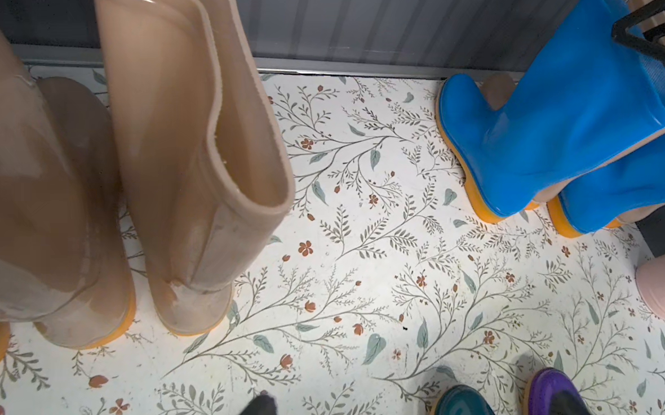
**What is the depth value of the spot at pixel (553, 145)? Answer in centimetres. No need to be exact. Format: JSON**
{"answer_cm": 39}

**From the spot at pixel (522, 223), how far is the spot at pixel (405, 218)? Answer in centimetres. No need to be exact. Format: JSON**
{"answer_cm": 20}

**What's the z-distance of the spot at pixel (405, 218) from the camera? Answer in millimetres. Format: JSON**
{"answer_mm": 483}

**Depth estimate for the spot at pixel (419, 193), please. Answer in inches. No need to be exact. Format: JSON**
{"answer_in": 20}

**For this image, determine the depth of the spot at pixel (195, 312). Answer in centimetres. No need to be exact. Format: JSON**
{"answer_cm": 30}

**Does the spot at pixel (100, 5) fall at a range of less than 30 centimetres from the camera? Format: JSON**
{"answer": true}

